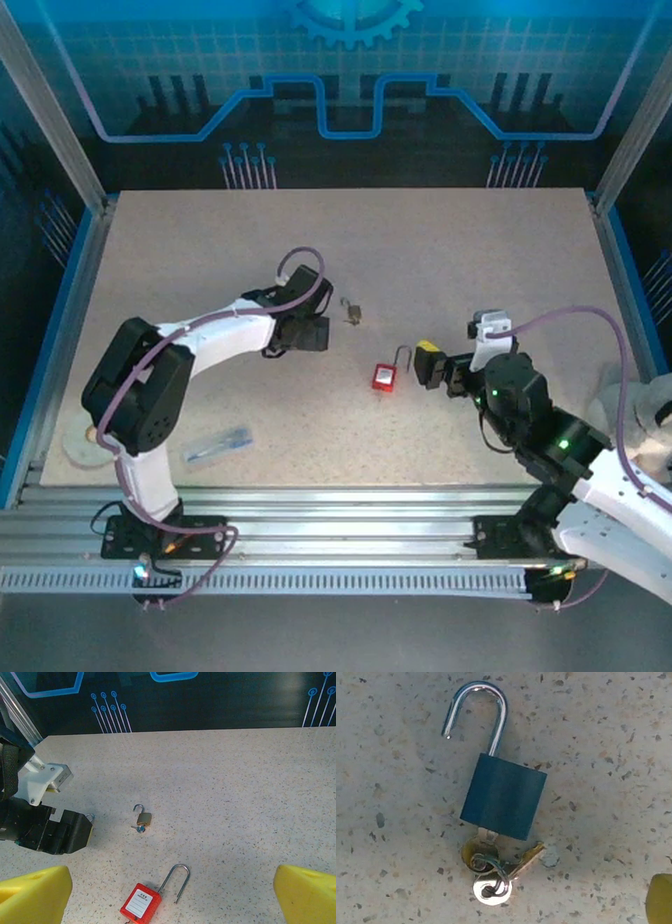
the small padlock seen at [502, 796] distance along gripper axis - 3 centimetres
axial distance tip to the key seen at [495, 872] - 3 centimetres
